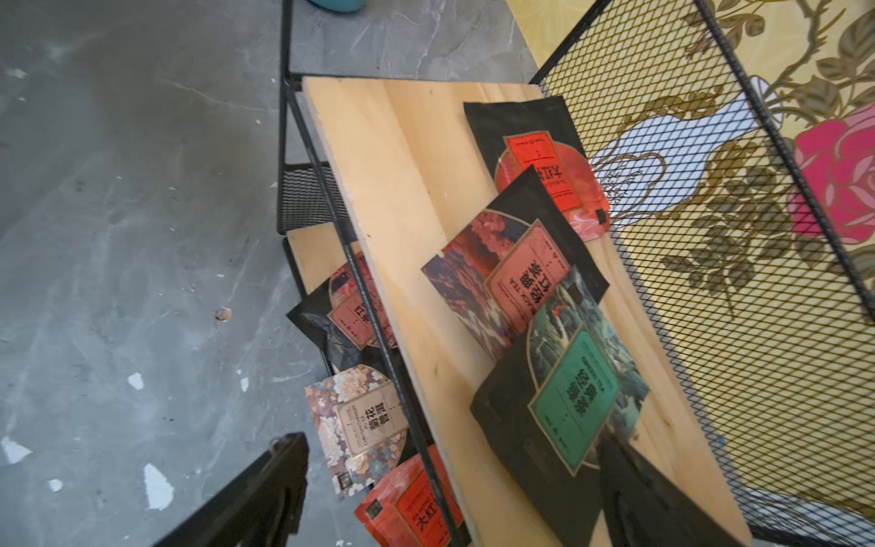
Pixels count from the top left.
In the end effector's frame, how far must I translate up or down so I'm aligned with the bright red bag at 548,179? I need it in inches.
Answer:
Up 2.2 in
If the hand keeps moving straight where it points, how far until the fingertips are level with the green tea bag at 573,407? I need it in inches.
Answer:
1.4 in
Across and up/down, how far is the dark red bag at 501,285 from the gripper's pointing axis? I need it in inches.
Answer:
Right 0.9 in / up 0.9 in
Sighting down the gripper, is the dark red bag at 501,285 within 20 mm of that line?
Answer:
No
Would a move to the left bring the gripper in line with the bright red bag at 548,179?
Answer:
No
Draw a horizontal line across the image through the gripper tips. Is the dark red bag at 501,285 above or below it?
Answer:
Above
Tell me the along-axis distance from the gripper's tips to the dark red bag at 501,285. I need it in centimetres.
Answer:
5.9 cm
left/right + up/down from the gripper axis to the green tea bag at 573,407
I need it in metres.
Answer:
Right 0.055 m / down 0.022 m
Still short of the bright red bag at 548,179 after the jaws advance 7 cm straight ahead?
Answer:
Yes
